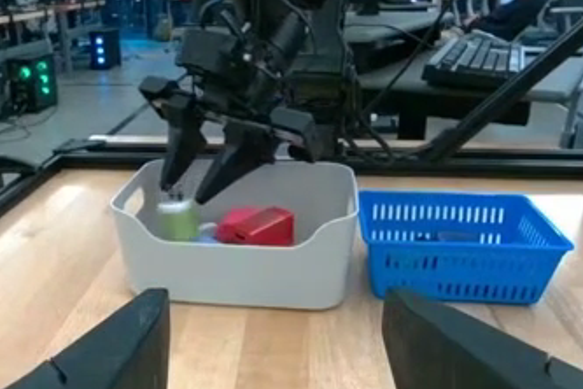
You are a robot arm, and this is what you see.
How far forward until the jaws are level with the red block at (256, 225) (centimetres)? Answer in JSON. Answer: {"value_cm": 36.5}
